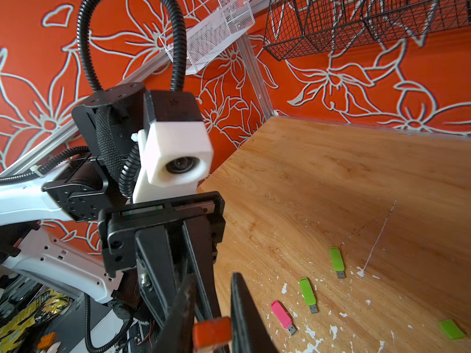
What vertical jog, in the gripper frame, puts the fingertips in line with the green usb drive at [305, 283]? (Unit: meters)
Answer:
down: 0.262
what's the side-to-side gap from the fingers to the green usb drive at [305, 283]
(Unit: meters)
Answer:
right: 0.174
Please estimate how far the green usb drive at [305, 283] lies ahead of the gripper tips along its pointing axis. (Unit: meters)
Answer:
0.191
